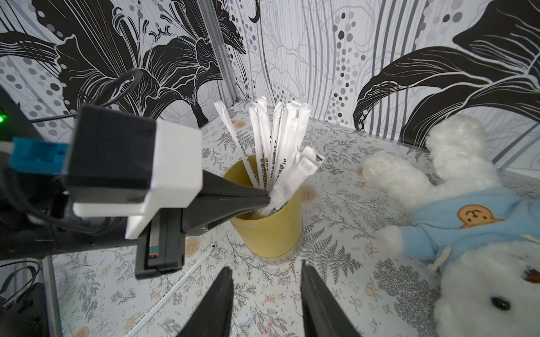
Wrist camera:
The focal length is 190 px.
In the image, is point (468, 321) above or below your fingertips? Below.
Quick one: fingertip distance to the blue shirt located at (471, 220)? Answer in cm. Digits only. 29
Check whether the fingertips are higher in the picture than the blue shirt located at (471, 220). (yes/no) No.
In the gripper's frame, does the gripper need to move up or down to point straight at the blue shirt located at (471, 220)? down
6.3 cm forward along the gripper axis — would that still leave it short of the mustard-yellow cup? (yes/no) Yes.
